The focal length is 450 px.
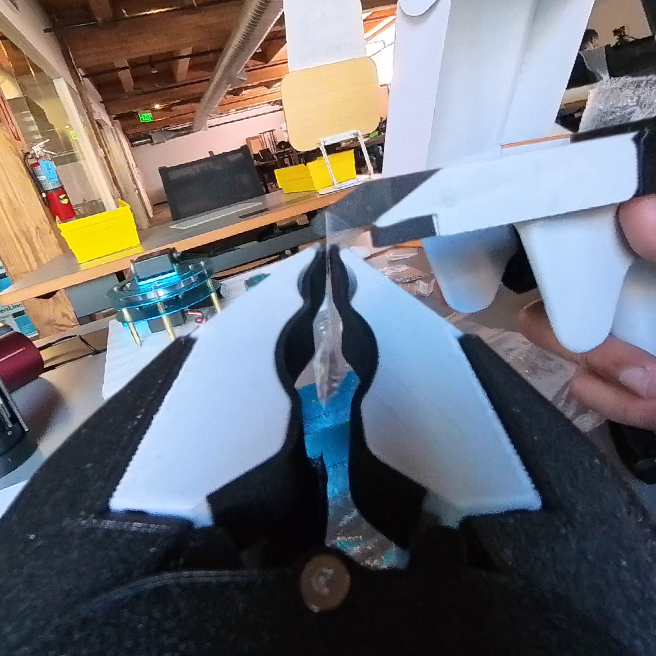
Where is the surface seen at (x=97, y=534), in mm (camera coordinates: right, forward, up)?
(-30, 63, -27)

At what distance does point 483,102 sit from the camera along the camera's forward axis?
0.70 metres

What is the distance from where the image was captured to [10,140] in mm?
2201

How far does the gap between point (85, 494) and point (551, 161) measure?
115mm

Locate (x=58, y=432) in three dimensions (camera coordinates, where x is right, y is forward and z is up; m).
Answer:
(-0.234, 0.404, -0.087)

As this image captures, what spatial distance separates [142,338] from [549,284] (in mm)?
531

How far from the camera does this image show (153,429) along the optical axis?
0.08 meters

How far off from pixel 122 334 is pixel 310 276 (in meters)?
0.56

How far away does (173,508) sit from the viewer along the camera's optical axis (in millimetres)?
66

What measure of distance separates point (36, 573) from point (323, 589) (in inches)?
1.40

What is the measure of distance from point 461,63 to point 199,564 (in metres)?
0.72

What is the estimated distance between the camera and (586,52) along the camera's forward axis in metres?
1.93

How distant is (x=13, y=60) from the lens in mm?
3595

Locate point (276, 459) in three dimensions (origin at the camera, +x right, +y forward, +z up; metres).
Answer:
(-0.008, 0.072, -0.020)

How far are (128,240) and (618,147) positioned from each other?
1.53m

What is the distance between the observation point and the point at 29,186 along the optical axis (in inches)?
88.68

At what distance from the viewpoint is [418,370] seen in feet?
0.29

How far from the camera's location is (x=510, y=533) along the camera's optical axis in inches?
2.47
